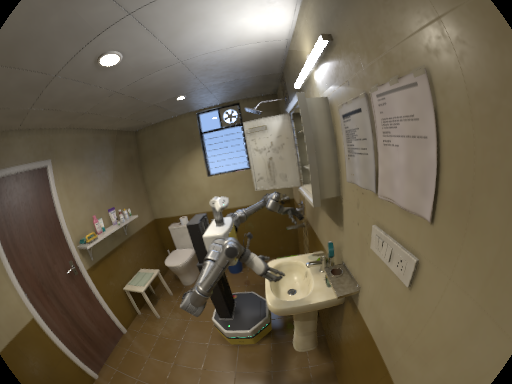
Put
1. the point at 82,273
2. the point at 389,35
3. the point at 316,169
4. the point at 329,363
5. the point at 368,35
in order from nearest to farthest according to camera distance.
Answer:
the point at 389,35
the point at 368,35
the point at 316,169
the point at 329,363
the point at 82,273

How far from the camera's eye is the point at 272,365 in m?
1.017

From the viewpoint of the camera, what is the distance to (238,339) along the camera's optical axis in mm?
1229

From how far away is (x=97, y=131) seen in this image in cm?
153.4

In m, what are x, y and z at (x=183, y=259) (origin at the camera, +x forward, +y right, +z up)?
(2.151, -0.947, -0.882)

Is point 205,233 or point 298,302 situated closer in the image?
point 298,302

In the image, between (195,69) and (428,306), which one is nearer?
(428,306)

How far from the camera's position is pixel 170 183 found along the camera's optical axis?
8.156 feet

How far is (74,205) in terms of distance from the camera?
46.08 inches

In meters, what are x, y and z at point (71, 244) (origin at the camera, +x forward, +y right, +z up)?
(1.038, -1.736, -0.494)

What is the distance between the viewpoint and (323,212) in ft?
3.630

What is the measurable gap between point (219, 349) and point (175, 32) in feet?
7.759

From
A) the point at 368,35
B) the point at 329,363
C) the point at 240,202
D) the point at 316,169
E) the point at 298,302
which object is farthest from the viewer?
the point at 240,202

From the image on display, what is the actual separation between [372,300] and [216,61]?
1633mm

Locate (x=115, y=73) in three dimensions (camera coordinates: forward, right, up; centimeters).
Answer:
(75.4, -90.7, 76.5)

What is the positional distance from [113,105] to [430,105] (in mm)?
2001

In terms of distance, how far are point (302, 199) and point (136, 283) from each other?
2.148m

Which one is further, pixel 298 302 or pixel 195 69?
pixel 195 69

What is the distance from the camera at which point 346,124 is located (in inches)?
22.58

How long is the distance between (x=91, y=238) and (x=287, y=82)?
7.588ft

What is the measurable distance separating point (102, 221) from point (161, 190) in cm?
116.8

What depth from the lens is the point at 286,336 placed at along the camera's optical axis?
4.278 feet

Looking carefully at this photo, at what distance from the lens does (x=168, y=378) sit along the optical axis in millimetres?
853
